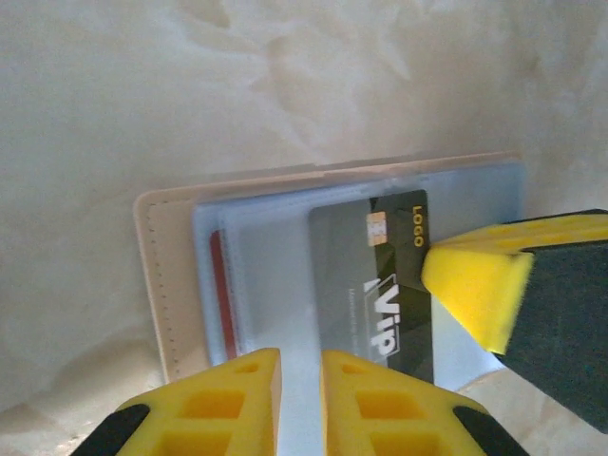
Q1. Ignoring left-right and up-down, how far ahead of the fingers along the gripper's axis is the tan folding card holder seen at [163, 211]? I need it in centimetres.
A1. 2.4

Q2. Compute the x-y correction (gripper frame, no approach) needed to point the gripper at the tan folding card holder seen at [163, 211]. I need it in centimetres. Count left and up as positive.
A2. [3.8, 3.2]

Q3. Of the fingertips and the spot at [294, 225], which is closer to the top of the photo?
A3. the spot at [294, 225]

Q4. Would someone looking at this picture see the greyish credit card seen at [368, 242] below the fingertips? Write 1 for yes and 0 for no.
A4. 0

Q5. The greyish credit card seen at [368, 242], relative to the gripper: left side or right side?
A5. right

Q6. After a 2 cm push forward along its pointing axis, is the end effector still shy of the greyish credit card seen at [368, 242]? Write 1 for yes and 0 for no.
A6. 1

